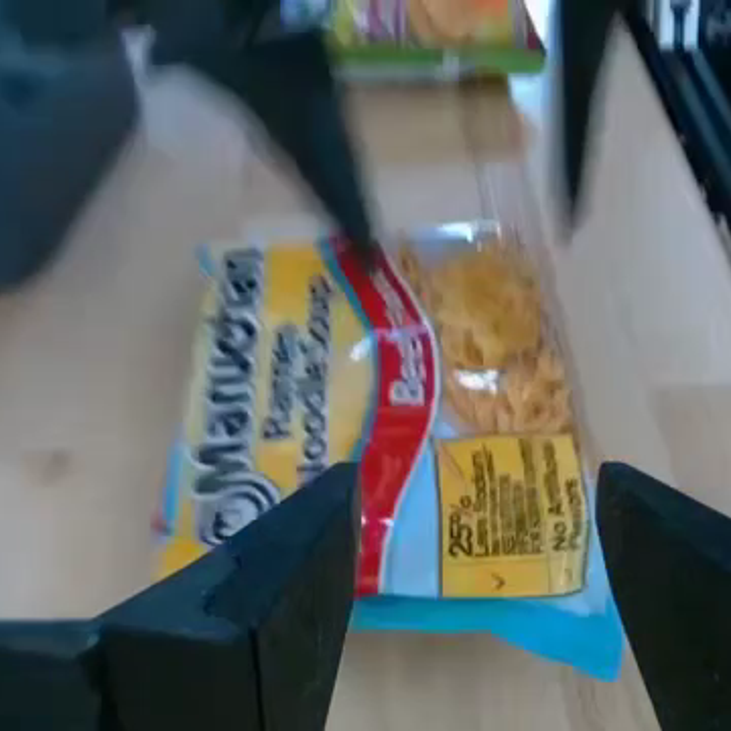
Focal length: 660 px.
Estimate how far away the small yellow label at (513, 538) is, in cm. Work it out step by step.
True size: about 3.9 cm
Edge pixels: (509, 438), (516, 596)
Apparent size = sqrt((516 - 509)^2 + (596 - 438)^2) = 158 px
Depth = focal length * true size / apparent size = 660 * 3.9 / 158 = 16.3 cm
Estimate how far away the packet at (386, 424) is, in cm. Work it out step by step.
True size: about 10.9 cm
Edge pixels: (189, 393), (578, 455)
Apparent size = sqrt((578 - 189)^2 + (455 - 393)^2) = 394 px
Depth = focal length * true size / apparent size = 660 * 10.9 / 394 = 18.3 cm
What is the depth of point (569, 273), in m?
0.248
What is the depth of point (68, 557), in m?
0.189
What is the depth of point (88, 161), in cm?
26.2
